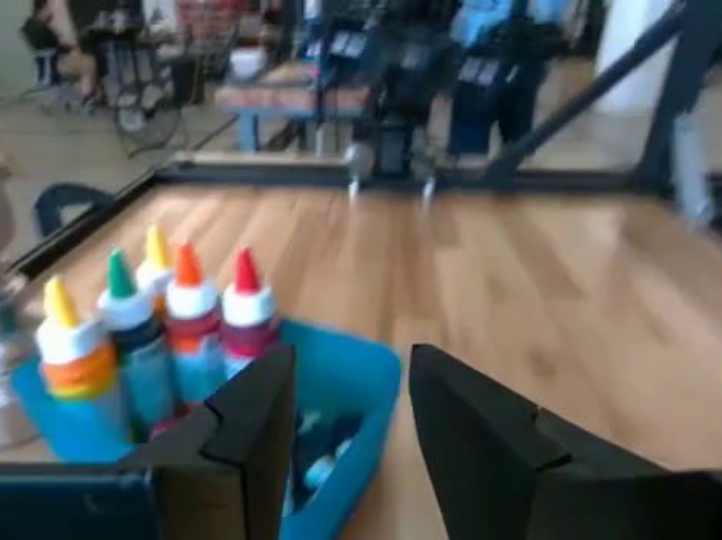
Input: Would you say the bottles located at column 154, row 333 is less than 50cm from the gripper's fingertips? (yes/no)
Output: Yes
